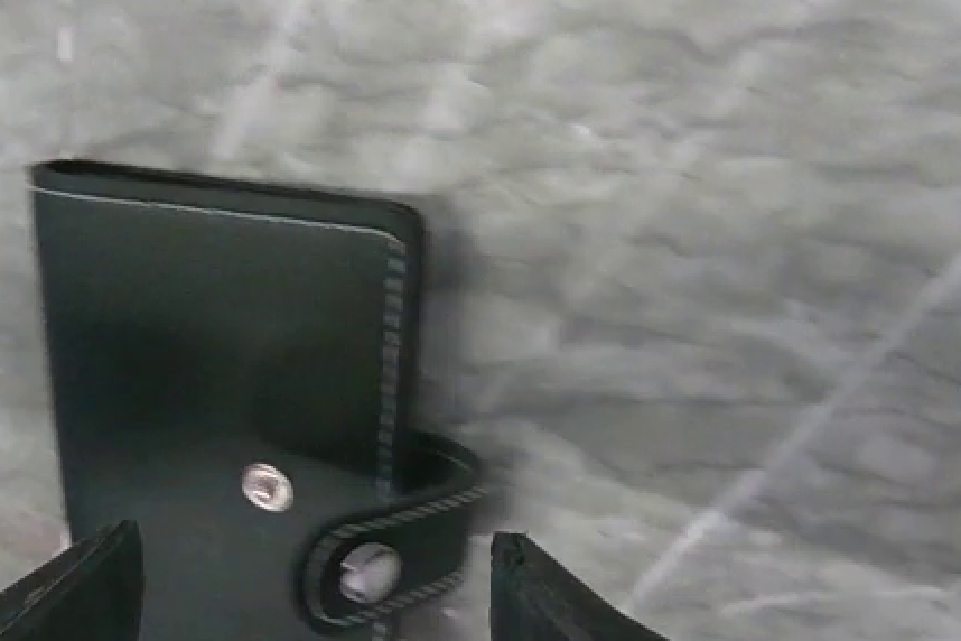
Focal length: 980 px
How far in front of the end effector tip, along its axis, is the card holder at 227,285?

About 4 centimetres

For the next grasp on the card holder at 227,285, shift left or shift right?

Left

